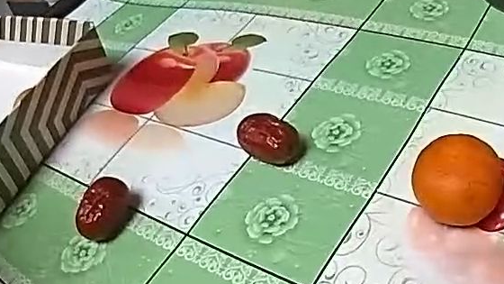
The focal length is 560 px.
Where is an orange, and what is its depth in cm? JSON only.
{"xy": [458, 178], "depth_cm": 17.0}
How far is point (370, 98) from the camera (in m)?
0.241
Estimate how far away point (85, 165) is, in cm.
25.7
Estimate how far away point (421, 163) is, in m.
0.181
